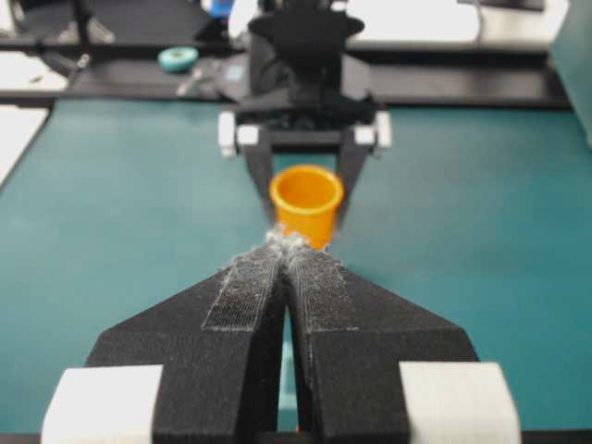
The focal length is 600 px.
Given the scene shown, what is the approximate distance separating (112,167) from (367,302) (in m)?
0.537

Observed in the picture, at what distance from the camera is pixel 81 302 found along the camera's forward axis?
18.20 inches

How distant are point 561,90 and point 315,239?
497 mm

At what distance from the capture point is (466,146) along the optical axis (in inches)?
25.11

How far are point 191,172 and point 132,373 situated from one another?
52.8cm

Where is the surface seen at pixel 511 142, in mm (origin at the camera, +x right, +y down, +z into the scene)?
(235, -94, 645)

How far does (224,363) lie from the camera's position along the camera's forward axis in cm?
8.7

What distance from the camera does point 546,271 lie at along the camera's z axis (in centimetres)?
48.8

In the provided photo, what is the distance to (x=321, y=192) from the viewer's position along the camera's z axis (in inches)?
16.19

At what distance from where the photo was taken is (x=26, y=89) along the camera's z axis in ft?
2.422

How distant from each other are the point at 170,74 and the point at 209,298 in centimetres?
70.7

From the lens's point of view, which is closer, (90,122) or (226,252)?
(226,252)

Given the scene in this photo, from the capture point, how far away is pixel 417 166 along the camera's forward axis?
0.608 m

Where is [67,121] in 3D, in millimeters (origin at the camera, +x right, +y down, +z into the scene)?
(-253, -123, 678)

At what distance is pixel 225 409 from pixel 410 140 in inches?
23.57

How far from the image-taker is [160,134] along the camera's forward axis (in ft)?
2.146

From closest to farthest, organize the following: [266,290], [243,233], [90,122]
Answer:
[266,290] → [243,233] → [90,122]

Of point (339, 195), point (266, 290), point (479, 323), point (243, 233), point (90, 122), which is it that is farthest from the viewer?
point (90, 122)

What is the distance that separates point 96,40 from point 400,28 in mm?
443

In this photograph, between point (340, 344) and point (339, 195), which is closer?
point (340, 344)

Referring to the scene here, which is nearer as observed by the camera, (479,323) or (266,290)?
(266,290)

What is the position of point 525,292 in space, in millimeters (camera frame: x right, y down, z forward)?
(182, 48, 469)

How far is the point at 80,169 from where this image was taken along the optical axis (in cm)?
60.3
